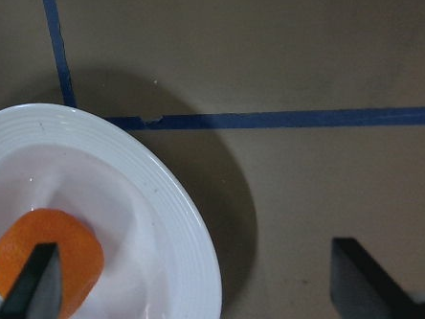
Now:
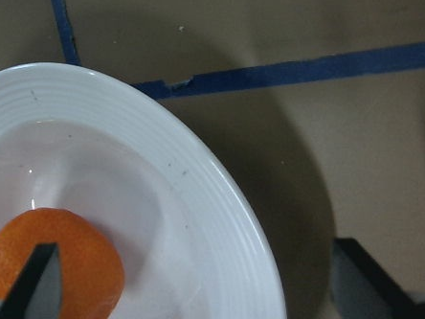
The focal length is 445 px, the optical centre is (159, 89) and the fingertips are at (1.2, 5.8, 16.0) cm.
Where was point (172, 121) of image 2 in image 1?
[149, 154]
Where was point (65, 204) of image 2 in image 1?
[59, 205]
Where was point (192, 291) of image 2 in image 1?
[155, 271]
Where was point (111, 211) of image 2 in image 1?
[95, 211]
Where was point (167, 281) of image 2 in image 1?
[135, 263]
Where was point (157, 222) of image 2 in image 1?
[130, 219]
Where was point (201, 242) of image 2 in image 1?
[164, 237]
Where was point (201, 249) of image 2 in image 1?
[164, 242]
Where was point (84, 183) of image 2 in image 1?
[74, 189]
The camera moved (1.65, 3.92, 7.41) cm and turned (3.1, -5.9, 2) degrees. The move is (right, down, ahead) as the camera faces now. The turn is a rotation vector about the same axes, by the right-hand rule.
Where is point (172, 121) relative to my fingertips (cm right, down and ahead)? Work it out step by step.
Same point in image 1: (149, 154)
Lens distortion: small
Without the rotation = (149, 154) rotated by (-3.1, 5.9, -2) degrees = (198, 179)
Parallax in y = 179 - 121 = 58 px
Pixels from centre = 179 - 89 = 90 px
Depth = (focal length * move down - pixels from centre * move ahead) / parallax = (445 * 3.92 - 90 * 7.41) / 58 = (1744.4 - 666.9) / 58 = 1077.5 / 58 = 18.6 cm
Right of the camera = (x - centre x) * depth / focal length = (172 - 159) * 18.6 / 445 = 0.5 cm
Down from the camera = (y - centre y) * depth / focal length = (121 - 89) * 18.6 / 445 = 1.3 cm
From the fingertips = (right, down, depth) - fingertips = (0.5, 1.3, 18.6) - (1.2, 5.8, 16.0) = (-0.7, -4.5, 2.6) cm
Would the fingertips close on that exact spot? no
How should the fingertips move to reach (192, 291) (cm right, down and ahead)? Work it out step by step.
Same point in image 1: (155, 271)
Lens distortion: small
Without the rotation = (155, 271) rotated by (-3.1, 5.9, -2) degrees = (208, 300)
Parallax in x = 208 - 192 = 16 px
Pixels from centre = 208 - 159 = 49 px
Depth = (focal length * move right - pixels from centre * move ahead) / parallax = (445 * 1.65 - 49 * 7.41) / 16 = (734.25 - 363.09) / 16 = 371.16 / 16 = 23.2 cm
Right of the camera = (x - centre x) * depth / focal length = (192 - 159) * 23.2 / 445 = 1.7 cm
Down from the camera = (y - centre y) * depth / focal length = (291 - 89) * 23.2 / 445 = 10.5 cm
From the fingertips = (right, down, depth) - fingertips = (1.7, 10.5, 23.2) - (1.2, 5.8, 16.0) = (0.5, 4.7, 7.2) cm
Would the fingertips close on that exact spot? no
